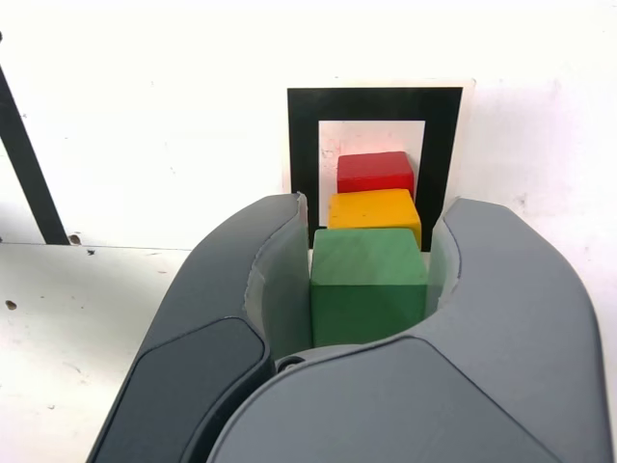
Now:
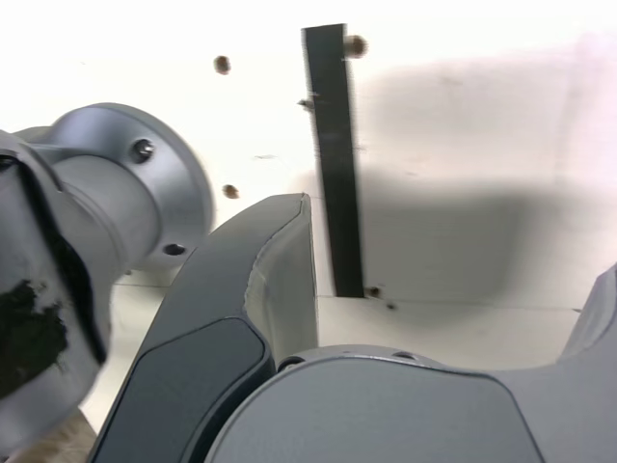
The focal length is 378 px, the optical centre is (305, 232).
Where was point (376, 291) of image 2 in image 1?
[75, 238]
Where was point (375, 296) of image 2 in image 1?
[76, 243]
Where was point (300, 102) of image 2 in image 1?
out of view
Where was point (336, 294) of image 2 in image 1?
[46, 242]
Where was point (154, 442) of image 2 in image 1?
on the gripper
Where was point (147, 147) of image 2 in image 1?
out of view
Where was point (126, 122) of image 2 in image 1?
out of view
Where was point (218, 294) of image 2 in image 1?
on the gripper
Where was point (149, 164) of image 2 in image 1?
out of view
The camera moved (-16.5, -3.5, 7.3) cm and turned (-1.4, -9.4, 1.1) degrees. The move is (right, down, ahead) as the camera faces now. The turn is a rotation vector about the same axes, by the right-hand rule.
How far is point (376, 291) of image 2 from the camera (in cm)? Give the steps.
In image 1: (75, 238)
Lens distortion: small
Corrected for the turn = (75, 238) rotated by (1.4, 9.4, -1.1) degrees = (153, 232)
Shift in x = 153 - 376 = -223 px
Pixels from centre = 153 - 305 = -152 px
Depth = (focal length · move right - pixels from centre · move ahead) / shift = (378 · (-16.5) - (-152) · 7.3) / (-223) = (-6237 - (-1109.6)) / (-223) = -5127.4 / (-223) = 23.0 cm
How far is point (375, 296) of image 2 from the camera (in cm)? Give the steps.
In image 1: (76, 243)
Lens distortion: small
Corrected for the turn = (76, 243) rotated by (1.4, 9.4, -1.1) degrees = (154, 237)
Shift in x = 154 - 375 = -221 px
Pixels from centre = 154 - 305 = -151 px
Depth = (focal length · move right - pixels from centre · move ahead) / shift = (378 · (-16.5) - (-151) · 7.3) / (-221) = (-6237 - (-1102.3)) / (-221) = -5134.7 / (-221) = 23.2 cm
